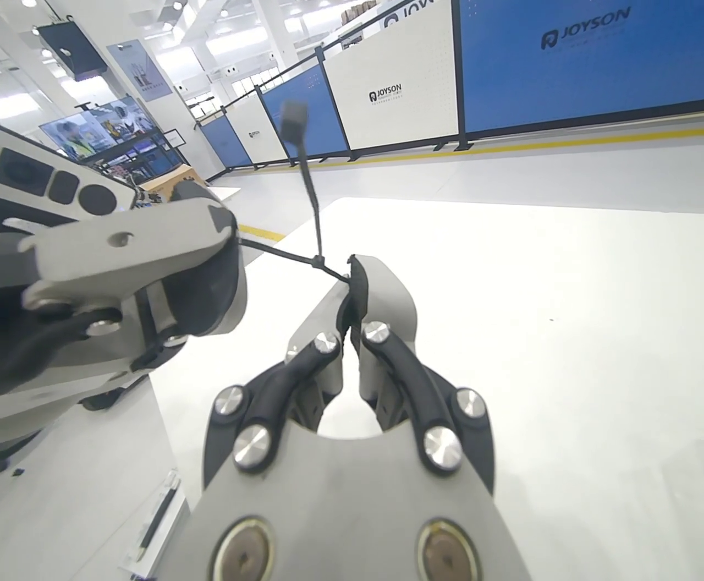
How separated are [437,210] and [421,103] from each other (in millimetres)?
2193

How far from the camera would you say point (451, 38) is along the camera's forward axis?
1.75 m

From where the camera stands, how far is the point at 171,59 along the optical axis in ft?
13.50

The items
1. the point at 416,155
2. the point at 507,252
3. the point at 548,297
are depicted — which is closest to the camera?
the point at 548,297

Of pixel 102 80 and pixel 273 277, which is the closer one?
pixel 273 277

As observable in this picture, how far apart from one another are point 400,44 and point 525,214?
2313 millimetres

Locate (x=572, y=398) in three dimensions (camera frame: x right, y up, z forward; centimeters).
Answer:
(18.5, -10.2, 21.2)

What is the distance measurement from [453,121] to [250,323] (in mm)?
2422

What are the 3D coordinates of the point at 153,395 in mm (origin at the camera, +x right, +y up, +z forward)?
(-1073, -620, 1287)

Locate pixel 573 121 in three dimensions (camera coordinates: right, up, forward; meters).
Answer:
(1.502, 1.088, 1.718)

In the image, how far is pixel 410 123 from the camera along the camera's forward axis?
2.31 metres

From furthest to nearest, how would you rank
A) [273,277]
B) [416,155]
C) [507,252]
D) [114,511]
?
[416,155]
[114,511]
[273,277]
[507,252]

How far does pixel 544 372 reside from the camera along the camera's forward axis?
0.23m

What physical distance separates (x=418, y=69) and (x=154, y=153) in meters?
3.19

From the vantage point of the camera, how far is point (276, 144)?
338.1cm

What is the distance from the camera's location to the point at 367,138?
2.65 metres

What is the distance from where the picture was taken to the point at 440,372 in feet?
0.86

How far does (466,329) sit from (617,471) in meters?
0.15

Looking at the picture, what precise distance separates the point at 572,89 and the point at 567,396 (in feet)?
7.50

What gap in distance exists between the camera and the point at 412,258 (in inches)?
16.09

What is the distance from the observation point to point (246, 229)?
2.27 m

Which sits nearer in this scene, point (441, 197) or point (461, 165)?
point (441, 197)

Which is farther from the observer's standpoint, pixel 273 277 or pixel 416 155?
pixel 416 155
